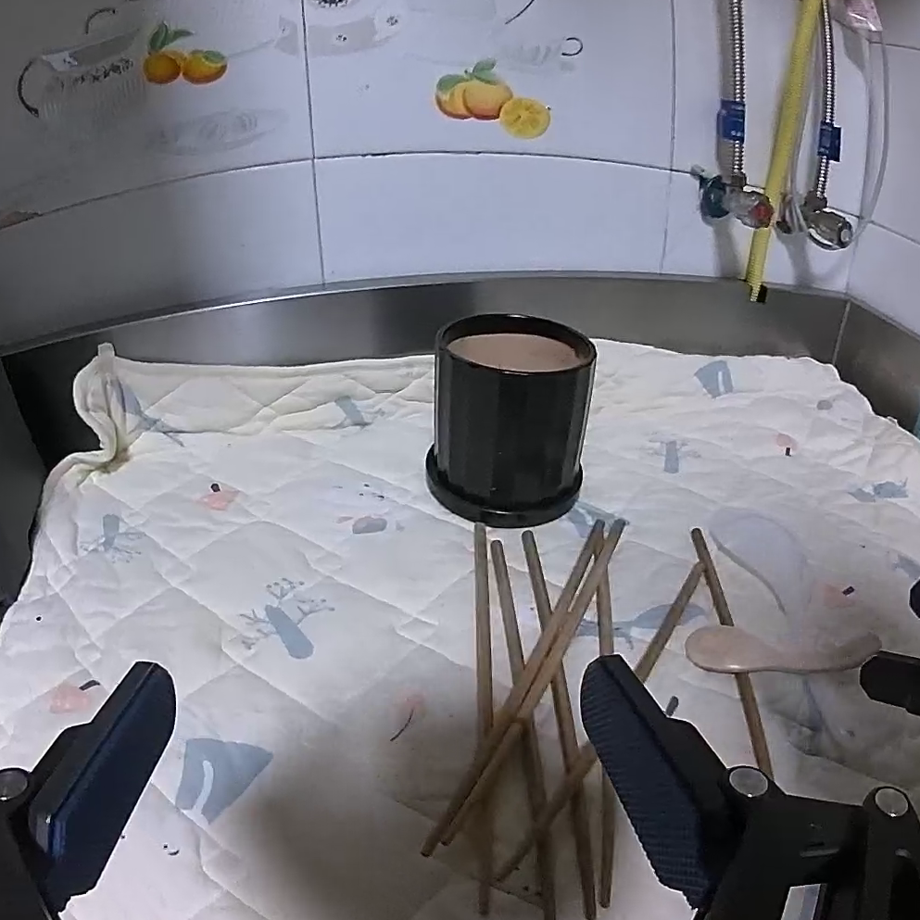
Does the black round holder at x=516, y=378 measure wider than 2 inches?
Yes.
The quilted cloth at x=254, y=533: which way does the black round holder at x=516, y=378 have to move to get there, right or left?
Left.
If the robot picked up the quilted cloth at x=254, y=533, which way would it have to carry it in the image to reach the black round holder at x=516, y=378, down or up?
Up.
